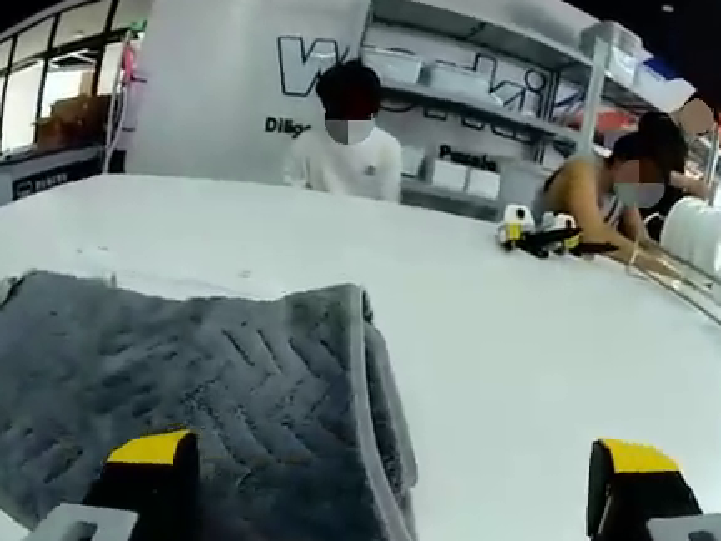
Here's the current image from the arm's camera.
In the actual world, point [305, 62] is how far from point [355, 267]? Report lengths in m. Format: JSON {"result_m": 2.37}
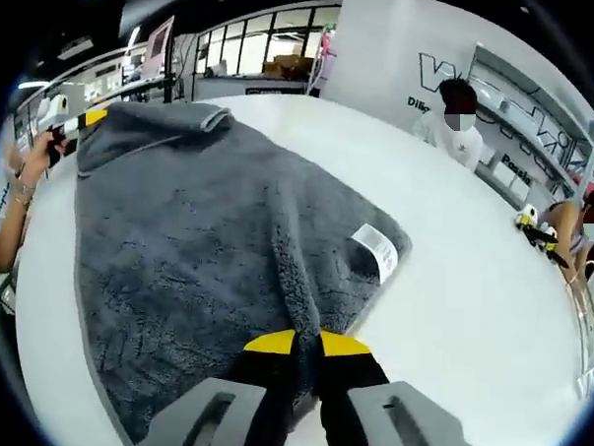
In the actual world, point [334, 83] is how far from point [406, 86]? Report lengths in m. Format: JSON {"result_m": 0.92}
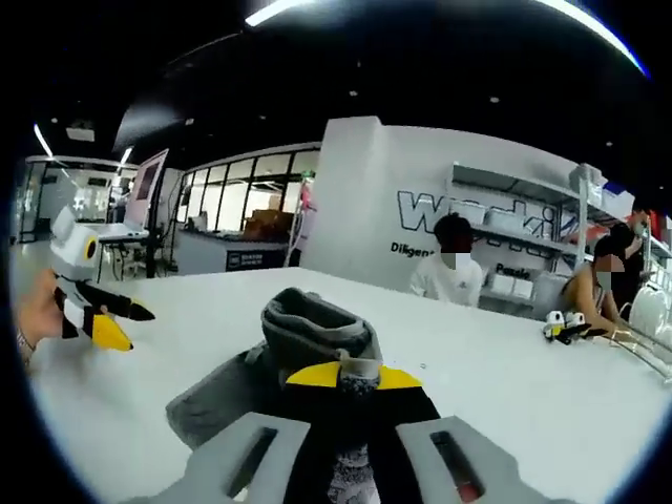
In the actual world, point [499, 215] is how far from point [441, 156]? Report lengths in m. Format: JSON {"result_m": 1.04}
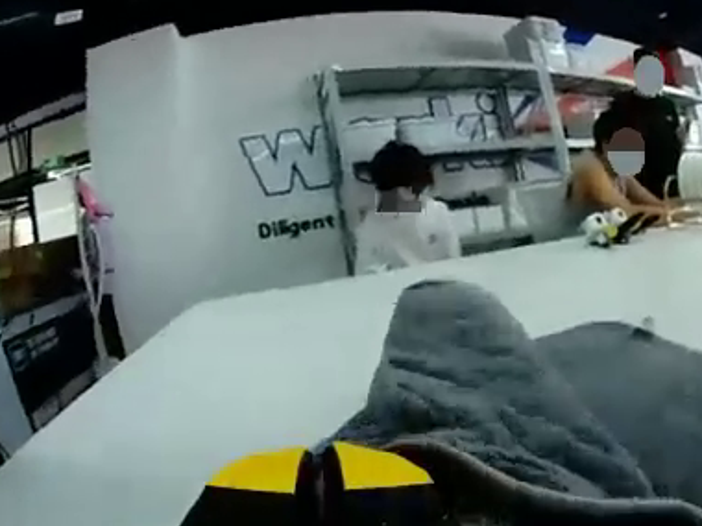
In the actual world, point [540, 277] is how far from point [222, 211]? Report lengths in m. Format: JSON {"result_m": 2.31}
